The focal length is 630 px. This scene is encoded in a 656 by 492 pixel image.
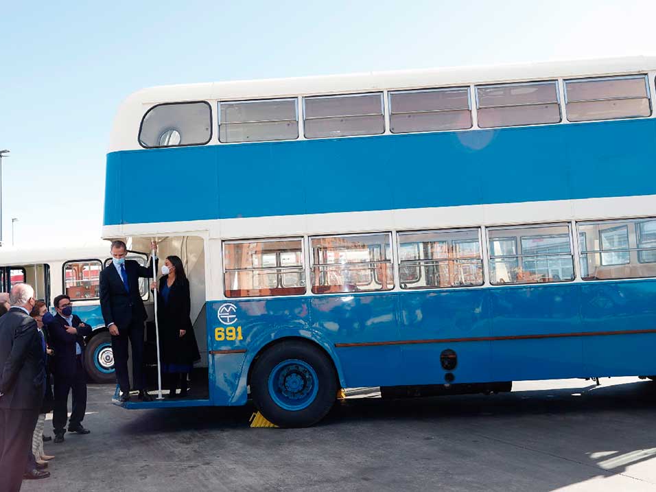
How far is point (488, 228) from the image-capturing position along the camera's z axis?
7.92 metres

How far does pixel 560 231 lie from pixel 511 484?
365cm

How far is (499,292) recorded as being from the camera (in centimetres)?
787

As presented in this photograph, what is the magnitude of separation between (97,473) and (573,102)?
7071 millimetres

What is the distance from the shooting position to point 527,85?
8.08m

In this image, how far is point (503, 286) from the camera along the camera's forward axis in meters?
7.88

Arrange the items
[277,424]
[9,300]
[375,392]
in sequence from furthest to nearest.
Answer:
[375,392] > [277,424] > [9,300]

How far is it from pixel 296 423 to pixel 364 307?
1.68 metres

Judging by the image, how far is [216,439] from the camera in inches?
296

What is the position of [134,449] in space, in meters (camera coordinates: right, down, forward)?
(-2.24, 2.36, 7.18)

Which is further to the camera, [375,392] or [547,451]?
[375,392]

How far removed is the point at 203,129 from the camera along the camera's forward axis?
810 cm

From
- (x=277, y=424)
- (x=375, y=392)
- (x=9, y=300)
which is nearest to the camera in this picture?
(x=9, y=300)

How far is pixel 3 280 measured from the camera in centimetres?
1417

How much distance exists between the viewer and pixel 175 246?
9.63m

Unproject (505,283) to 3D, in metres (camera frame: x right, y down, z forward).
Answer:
(2.22, 0.47, 7.90)

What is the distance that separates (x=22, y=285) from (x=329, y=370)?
3.76m

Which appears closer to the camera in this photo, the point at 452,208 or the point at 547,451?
the point at 547,451

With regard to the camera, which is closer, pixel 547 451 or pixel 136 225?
pixel 547 451

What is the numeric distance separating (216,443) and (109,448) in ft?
4.16

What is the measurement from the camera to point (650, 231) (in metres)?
7.95

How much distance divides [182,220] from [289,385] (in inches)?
98.4

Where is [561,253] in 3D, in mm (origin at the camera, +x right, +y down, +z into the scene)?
(2934, 95, 7926)
